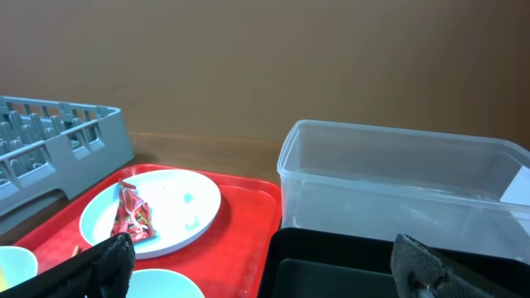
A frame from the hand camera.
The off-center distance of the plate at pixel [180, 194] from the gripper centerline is 131 mm to the left.
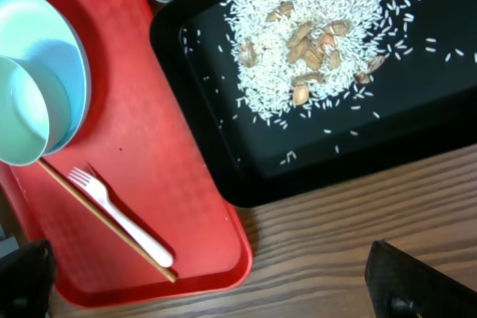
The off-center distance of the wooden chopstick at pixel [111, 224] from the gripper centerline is 120 mm to the left.
